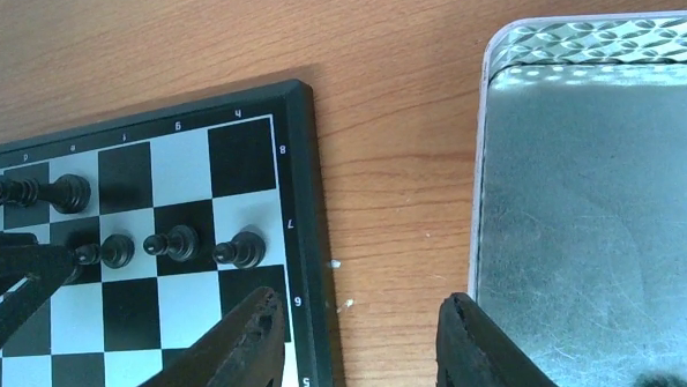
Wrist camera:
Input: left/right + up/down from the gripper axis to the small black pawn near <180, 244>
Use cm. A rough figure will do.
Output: Left 8 cm, down 5 cm
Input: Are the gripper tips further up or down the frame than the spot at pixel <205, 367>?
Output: Up
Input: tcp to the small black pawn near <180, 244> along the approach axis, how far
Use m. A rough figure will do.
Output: About 0.08 m
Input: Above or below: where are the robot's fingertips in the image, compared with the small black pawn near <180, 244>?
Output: Below
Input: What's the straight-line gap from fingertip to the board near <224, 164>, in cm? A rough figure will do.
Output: About 13 cm
